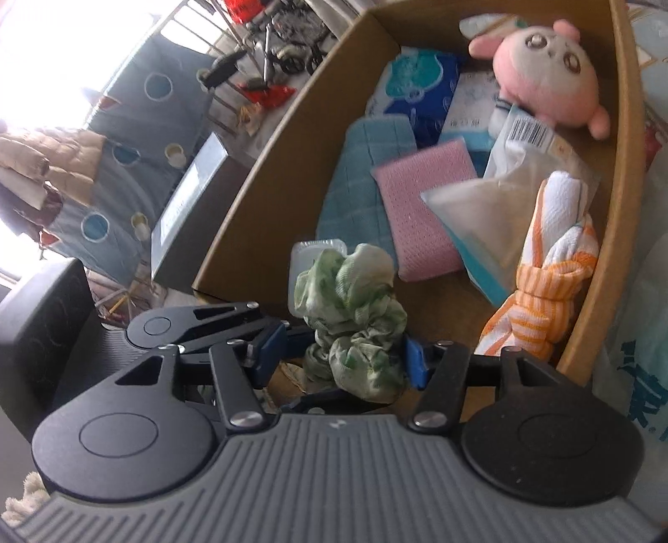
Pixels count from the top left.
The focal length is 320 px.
Sliding the cardboard box at (x=274, y=211) over to the green cloth at (x=344, y=296) would move it in the image in this vertical direction: down.
from the camera's view, the pink plush toy is, relative to the pink cloth at (x=425, y=251), on the right.
toward the cardboard box at (x=274, y=211), the camera-relative depth direction for the green cloth at (x=344, y=296): farther
For the green cloth at (x=344, y=296) to get to the pink plush toy, it must be dragged across the image to the right.
Distance to the camera of the green cloth at (x=344, y=296), compared with the pink cloth at (x=425, y=251): closer.
